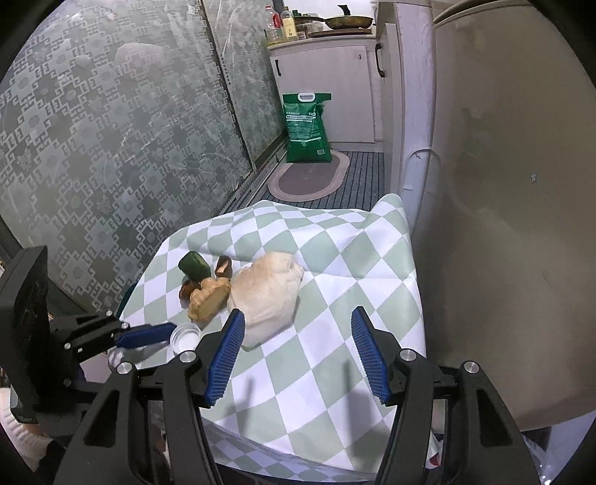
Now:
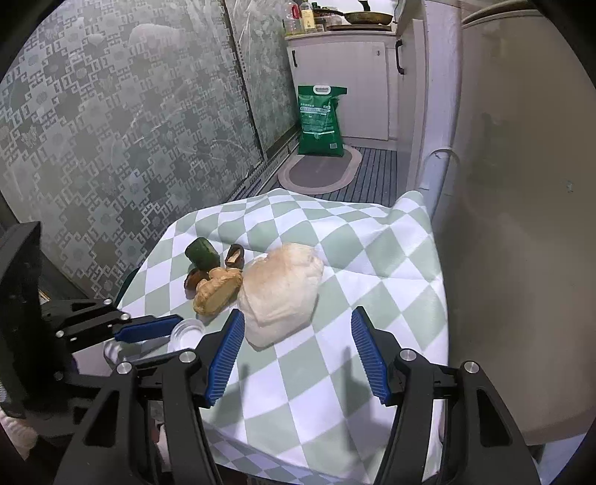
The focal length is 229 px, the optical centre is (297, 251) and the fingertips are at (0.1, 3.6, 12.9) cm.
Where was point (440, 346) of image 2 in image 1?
[416, 340]
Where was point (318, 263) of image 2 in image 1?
[298, 269]
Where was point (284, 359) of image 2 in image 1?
[270, 357]
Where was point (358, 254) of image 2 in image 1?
[334, 259]
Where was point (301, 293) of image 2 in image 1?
[283, 296]
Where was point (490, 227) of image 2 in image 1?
[477, 221]
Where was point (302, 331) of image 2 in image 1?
[285, 331]
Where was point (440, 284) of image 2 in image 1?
[413, 282]
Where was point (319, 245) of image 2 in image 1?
[298, 252]
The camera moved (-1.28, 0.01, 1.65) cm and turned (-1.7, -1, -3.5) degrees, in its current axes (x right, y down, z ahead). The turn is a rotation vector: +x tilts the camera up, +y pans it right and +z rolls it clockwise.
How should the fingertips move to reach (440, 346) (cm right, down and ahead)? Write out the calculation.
In image 1: (416, 340)
Lens distortion: too large to triangulate
Depth: about 11.4 cm
Right of the camera: about 9.0 cm
Down from the camera: about 6.0 cm
From the fingertips = (right, down, depth) - fingertips = (9.0, 6.0, 11.4) - (0.1, 3.6, 12.9) = (8.9, 2.4, -1.5) cm
Would the fingertips close on that exact spot? no
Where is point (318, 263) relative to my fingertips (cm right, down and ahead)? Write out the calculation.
In image 1: (298, 269)
Lens distortion: small
With the camera's turn undone = (298, 269) rotated by (1.7, 1, 3.5) degrees = (301, 262)
Disparity in x = 301 - 318 = -17 px
Pixels from centre = 301 - 297 = 4 px
Depth = (focal length * move right - pixels from centre * move ahead) / disparity = (229 * (-1.28) - 4 * 1.65) / (-17) = (-293.12 - 6.6) / (-17) = -299.72 / (-17) = 17.6 cm
Right of the camera = (x - centre x) * depth / focal length = (318 - 297) * 17.6 / 229 = 1.6 cm
Down from the camera = (y - centre y) * depth / focal length = (263 - 251) * 17.6 / 229 = 0.9 cm
From the fingertips = (right, down, depth) - fingertips = (1.6, 0.9, 17.6) - (0.1, 3.6, 12.9) = (1.5, -2.7, 4.7) cm
Would the fingertips close on that exact spot? no
